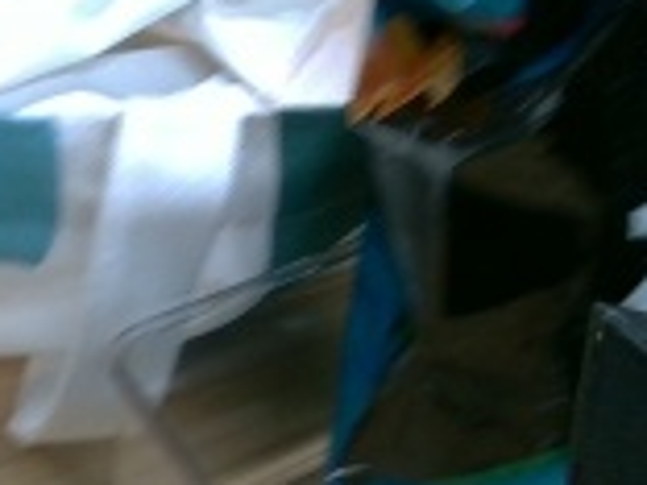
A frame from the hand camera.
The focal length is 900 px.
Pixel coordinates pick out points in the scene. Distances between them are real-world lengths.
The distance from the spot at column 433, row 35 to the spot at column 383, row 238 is 3.5 centimeters.
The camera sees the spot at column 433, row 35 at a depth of 15.7 centimeters.
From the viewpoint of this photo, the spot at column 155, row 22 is 37.6 centimeters away.
